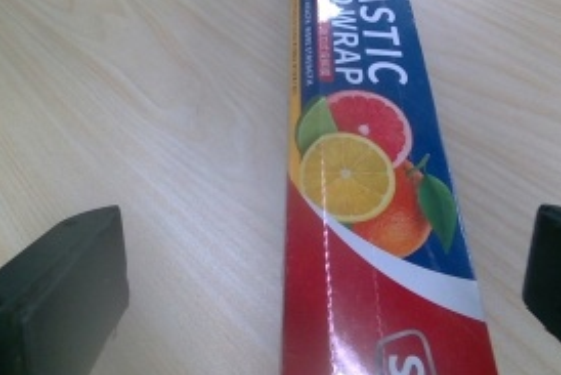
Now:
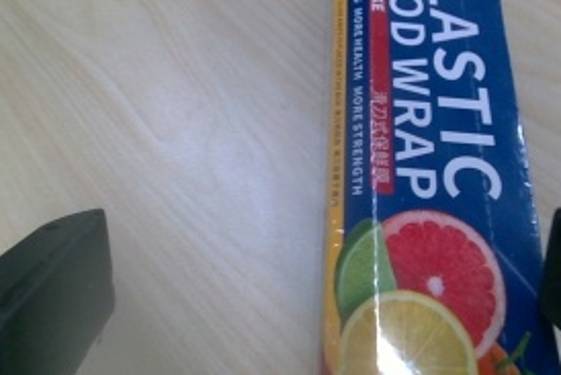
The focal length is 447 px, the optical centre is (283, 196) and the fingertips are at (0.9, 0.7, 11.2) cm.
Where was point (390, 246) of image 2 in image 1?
[332, 109]
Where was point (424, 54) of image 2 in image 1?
[353, 8]
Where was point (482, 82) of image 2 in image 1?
[393, 23]
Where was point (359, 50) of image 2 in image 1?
[308, 8]
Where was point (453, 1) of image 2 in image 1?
out of view
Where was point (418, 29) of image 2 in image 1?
out of view
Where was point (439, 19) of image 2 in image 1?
out of view
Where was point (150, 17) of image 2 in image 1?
[149, 26]
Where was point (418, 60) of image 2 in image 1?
[349, 11]
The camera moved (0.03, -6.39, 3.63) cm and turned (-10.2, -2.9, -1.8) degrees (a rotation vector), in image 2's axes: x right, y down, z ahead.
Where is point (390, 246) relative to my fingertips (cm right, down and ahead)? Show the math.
In image 1: (332, 109)
Lens distortion: small
With the camera's turn undone = (332, 109) rotated by (10.2, 2.9, 1.8) degrees = (363, 24)
Shift in y = 24 - 246 = -222 px
Pixels from centre = 24 - 196 = -172 px
Depth = (focal length · move down - pixels from centre · move ahead) / shift = (447 · (-6.39) - (-172) · 3.63) / (-222) = (-2856.33 - (-624.36)) / (-222) = -2231.97 / (-222) = 10.1 cm
Right of the camera = (x - centre x) · depth / focal length = (390 - 283) · 10.1 / 447 = 2.4 cm
Down from the camera = (y - centre y) · depth / focal length = (246 - 196) · 10.1 / 447 = 1.1 cm
From the fingertips = (right, down, depth) - fingertips = (2.4, 1.1, 10.1) - (0.9, 0.7, 11.2) = (1.5, 0.4, -1.1) cm
If I closed now, would that point be between the fingertips? yes
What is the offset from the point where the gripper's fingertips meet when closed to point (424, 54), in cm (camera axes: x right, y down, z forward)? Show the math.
In image 1: (353, 8)
Lens distortion: small
With the camera's turn undone = (353, 8) rotated by (10.2, 2.9, 1.8) degrees = (393, -94)
Shift in y = -94 - 54 = -148 px
Pixels from centre = -94 - 196 = -290 px
Depth = (focal length · move down - pixels from centre · move ahead) / shift = (447 · (-6.39) - (-290) · 3.63) / (-148) = (-2856.33 - (-1052.7)) / (-148) = -1803.63 / (-148) = 12.2 cm
Right of the camera = (x - centre x) · depth / focal length = (424 - 283) · 12.2 / 447 = 3.8 cm
Down from the camera = (y - centre y) · depth / focal length = (54 - 196) · 12.2 / 447 = -3.9 cm
From the fingertips = (right, down, depth) - fingertips = (3.8, -3.9, 12.2) - (0.9, 0.7, 11.2) = (2.9, -4.6, 1.0) cm
If I closed now, would that point be between the fingertips? no
